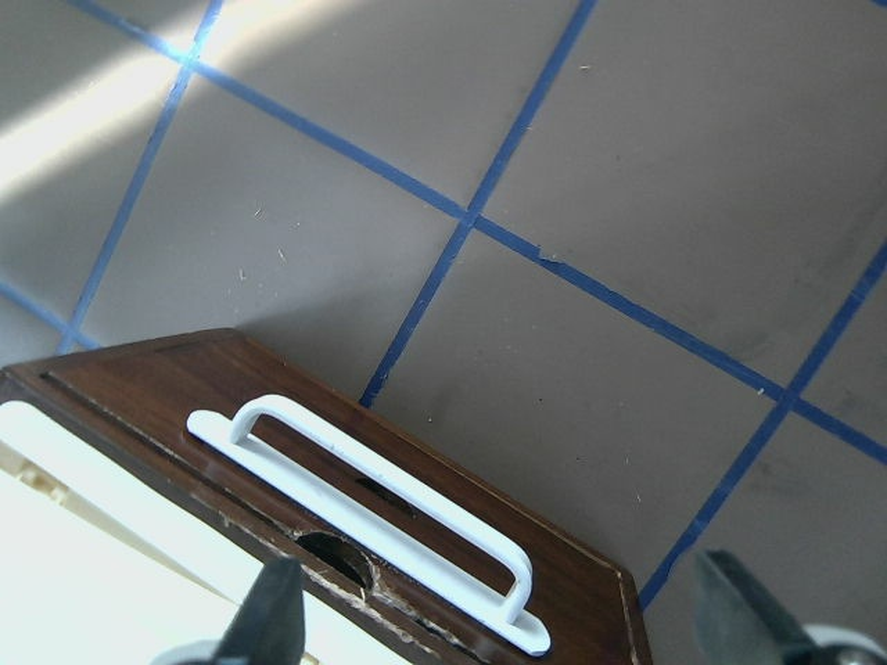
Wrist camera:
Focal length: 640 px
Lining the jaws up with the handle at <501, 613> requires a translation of 12 millimetres to the right and 86 millimetres down.
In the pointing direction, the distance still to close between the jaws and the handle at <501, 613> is 132 millimetres.
